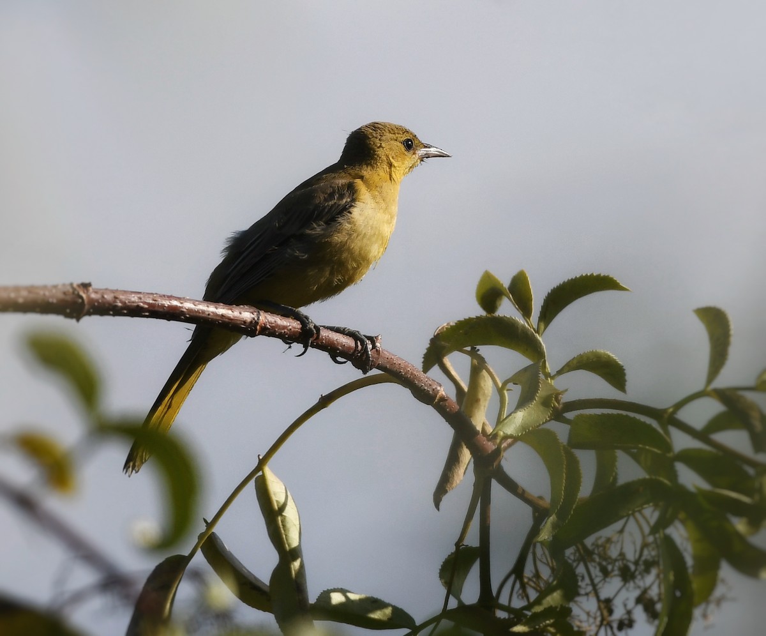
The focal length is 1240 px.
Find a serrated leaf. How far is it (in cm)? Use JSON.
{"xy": [286, 551], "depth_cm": 43.8}
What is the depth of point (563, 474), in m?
0.43
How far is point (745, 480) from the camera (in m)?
0.38
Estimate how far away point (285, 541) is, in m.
0.44
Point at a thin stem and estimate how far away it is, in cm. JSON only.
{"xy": [282, 442], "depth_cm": 45.3}
